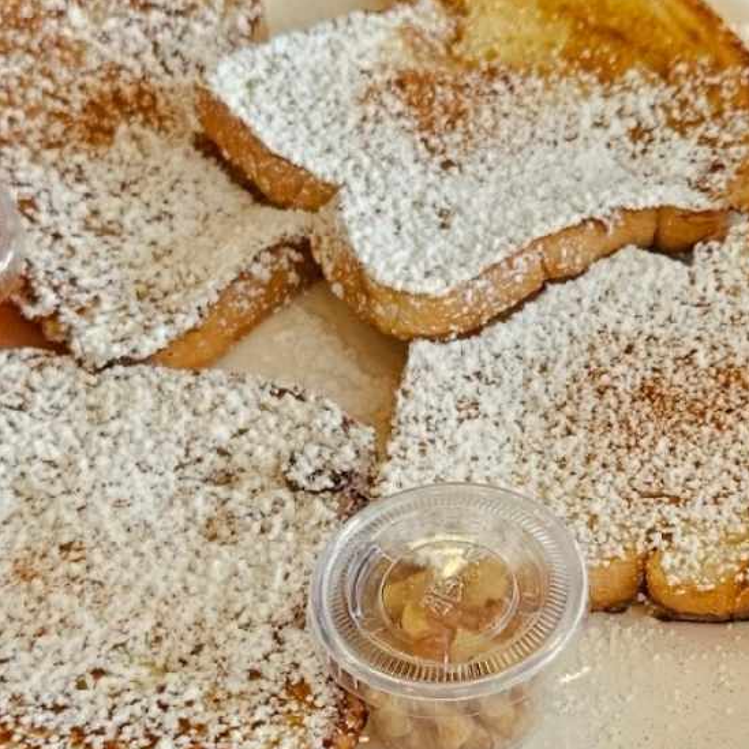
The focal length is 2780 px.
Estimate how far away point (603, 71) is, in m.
0.749
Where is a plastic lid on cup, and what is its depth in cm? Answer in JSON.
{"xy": [446, 595], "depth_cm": 60.7}
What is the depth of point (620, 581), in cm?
62.6
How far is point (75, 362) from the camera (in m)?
0.677
